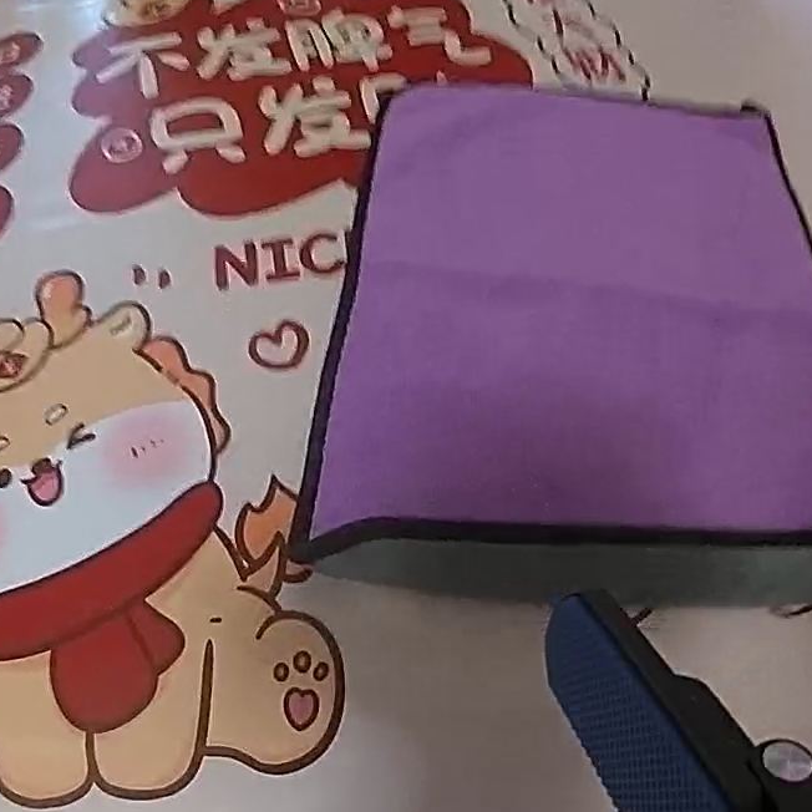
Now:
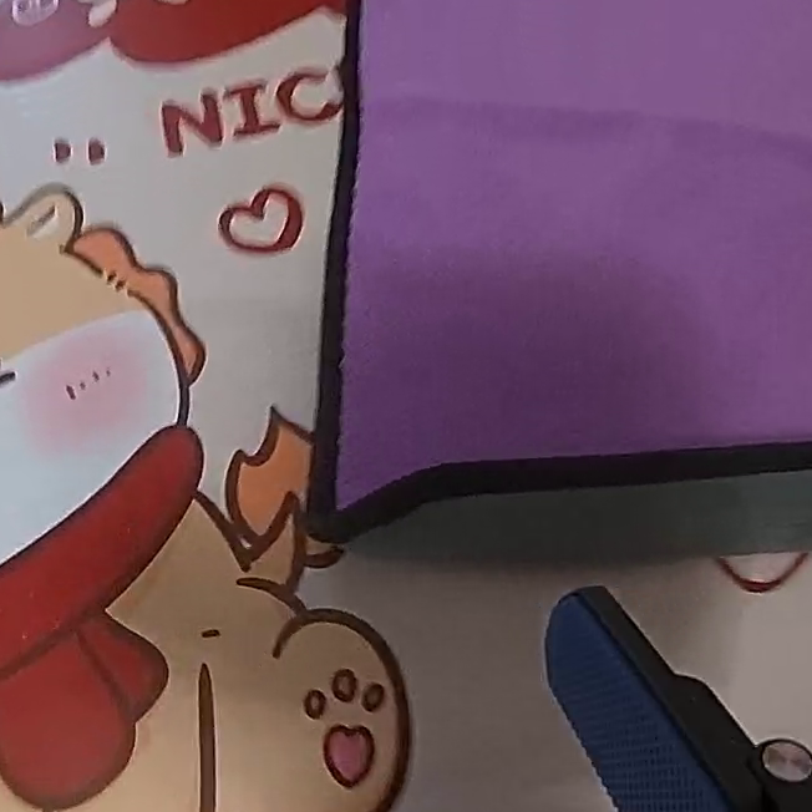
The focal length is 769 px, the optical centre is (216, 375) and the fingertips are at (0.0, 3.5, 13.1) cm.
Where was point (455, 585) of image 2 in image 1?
[383, 602]
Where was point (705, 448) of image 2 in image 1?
[587, 525]
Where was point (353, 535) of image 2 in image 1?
[315, 560]
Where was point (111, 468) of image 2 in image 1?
[159, 506]
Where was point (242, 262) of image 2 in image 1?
[262, 373]
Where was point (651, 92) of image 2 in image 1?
[587, 263]
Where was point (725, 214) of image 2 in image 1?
[630, 360]
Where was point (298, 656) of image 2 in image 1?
[272, 640]
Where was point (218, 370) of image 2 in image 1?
[238, 447]
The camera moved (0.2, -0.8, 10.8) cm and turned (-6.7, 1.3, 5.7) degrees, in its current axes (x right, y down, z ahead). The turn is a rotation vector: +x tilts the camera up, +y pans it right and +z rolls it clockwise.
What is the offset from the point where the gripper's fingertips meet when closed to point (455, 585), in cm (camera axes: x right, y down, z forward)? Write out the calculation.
Match in image 1: (383, 602)
Lens distortion: large, but it mostly cancels out here
With the camera's turn undone = (383, 602) rotated by (6.7, -1.3, -5.7) degrees = (377, 490)
Shift in y = 490 - 585 = -95 px
Pixels from centre = 490 - 375 = 115 px
Depth = (focal length * move down - pixels from centre * move ahead) / shift = (769 * (-0.8) - 115 * 10.8) / (-95) = (-615.2 - 1242) / (-95) = -1857.2 / (-95) = 19.5 cm
Right of the camera: about 6.5 cm
Down from the camera: about 5.7 cm
Offset = (right, down, depth) - fingertips = (6.5, 5.7, 19.5) - (0.0, 3.5, 13.1) = (6.5, 2.2, 6.4) cm
Between the fingers? no
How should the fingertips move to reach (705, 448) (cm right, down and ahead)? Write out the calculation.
Match in image 1: (587, 525)
Lens distortion: too large to triangulate
Depth by eye: about 18.1 cm
Right of the camera: about 13.6 cm
Down from the camera: about 2.0 cm
Offset = (right, down, depth) - fingertips = (13.6, 2.0, 18.1) - (0.0, 3.5, 13.1) = (13.6, -1.5, 5.0) cm
Between the fingers? no
